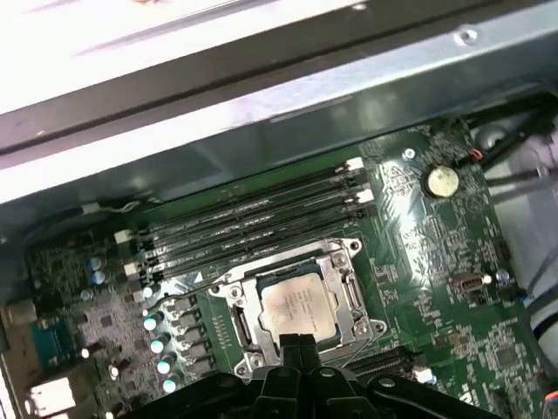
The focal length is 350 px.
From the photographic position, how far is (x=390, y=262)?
0.738 feet

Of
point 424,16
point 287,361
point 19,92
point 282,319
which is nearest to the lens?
point 424,16

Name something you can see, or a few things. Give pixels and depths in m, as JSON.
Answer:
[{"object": "board", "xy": [436, 253], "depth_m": 0.225}]

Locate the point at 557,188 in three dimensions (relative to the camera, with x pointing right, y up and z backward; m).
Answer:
(0.195, 0.017, -0.238)

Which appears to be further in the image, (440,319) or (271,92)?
(440,319)

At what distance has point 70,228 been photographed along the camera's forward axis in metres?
0.215

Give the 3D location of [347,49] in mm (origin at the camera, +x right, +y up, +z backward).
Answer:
(15, 36, -76)

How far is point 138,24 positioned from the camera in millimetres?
249

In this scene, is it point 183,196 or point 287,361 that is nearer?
point 287,361

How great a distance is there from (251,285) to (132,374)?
0.099 metres

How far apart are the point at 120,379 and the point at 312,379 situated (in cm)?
17.1

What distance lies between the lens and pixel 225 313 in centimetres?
22.4

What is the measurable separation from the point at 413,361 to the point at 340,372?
0.400ft

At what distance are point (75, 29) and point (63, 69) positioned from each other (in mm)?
30

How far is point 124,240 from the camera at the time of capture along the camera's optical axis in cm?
20.7

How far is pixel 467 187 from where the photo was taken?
0.741 ft

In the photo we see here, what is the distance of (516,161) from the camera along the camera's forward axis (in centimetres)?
24.2

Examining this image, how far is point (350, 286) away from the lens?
0.218 metres
